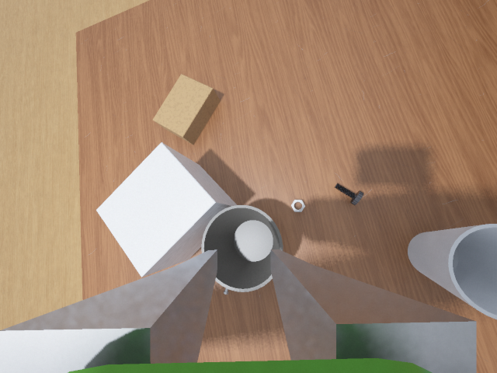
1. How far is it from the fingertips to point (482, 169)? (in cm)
31.3 centimeters
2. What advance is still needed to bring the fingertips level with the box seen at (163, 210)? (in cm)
8.1 centimeters
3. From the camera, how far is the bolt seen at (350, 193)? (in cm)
25.8 centimeters
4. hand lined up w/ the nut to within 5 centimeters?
No
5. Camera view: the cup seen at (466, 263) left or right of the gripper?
Right
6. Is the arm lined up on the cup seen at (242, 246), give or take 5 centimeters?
Yes
